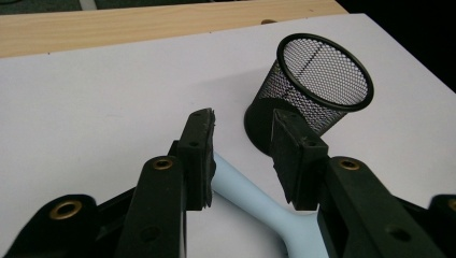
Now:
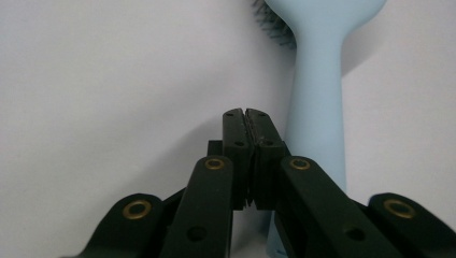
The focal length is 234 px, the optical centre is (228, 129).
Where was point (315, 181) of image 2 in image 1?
on the gripper
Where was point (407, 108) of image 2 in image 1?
out of view
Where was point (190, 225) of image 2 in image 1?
on the gripper
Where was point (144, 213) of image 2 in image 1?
on the gripper
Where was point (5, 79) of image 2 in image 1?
out of view
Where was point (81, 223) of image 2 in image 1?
out of view
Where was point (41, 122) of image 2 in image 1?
out of view
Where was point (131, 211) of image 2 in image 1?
on the gripper
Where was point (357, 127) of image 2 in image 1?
out of view
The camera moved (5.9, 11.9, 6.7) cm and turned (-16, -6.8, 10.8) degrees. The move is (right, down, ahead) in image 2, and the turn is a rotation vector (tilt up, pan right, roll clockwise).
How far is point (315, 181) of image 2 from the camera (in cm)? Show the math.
Match in image 1: it moves with the camera, so can't triangulate
Depth by eye ~ 6.5 cm
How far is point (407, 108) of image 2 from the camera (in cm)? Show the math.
Match in image 1: out of view, so can't triangulate
Depth by eye ~ 13.4 cm
